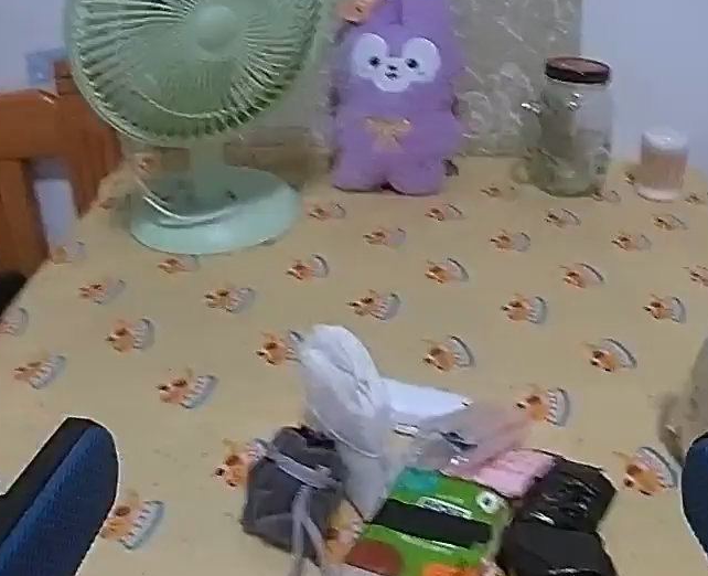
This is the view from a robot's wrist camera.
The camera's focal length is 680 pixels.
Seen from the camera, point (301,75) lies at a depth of 565 mm.
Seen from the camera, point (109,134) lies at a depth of 783 mm.
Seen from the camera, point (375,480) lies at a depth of 332 mm.
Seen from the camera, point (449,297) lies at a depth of 568 mm.
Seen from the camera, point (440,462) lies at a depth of 319 mm.
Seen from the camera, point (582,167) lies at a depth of 694 mm.
